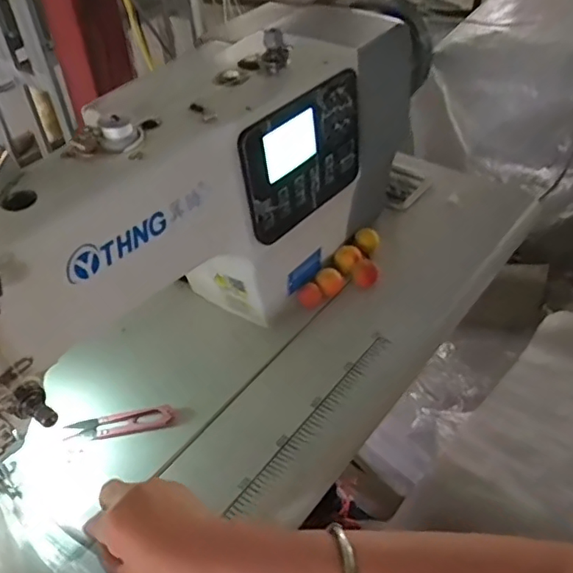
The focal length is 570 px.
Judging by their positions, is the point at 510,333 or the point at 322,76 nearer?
the point at 322,76

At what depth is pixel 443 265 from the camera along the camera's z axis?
27.67 inches

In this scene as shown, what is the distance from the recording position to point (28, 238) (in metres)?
0.349

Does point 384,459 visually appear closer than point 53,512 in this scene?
No

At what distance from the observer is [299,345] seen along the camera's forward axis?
2.049 ft

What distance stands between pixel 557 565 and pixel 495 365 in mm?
769

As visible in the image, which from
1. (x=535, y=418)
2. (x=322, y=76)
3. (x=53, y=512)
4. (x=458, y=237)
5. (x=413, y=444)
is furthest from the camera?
(x=413, y=444)

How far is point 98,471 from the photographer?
1.507ft

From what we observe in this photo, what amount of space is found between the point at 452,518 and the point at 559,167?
3.018 feet

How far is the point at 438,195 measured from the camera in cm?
71.5

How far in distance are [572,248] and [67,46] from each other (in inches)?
40.75

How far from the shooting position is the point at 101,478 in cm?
45.6

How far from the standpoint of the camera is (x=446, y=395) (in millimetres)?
1015

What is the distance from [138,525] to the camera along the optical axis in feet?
1.150

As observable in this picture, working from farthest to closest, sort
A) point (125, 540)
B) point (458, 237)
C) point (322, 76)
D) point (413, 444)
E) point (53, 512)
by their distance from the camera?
point (413, 444), point (458, 237), point (322, 76), point (53, 512), point (125, 540)

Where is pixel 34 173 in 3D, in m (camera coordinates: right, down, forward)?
(-0.171, -0.076, 0.385)

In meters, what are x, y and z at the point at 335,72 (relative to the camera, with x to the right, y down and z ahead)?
(0.039, -0.176, 0.499)

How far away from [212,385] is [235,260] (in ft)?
0.516

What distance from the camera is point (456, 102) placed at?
5.250ft

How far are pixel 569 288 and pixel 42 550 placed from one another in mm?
1102

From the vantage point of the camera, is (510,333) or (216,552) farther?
(510,333)

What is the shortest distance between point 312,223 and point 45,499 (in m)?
0.371

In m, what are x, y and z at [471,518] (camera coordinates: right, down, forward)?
(0.245, 0.310, 0.739)
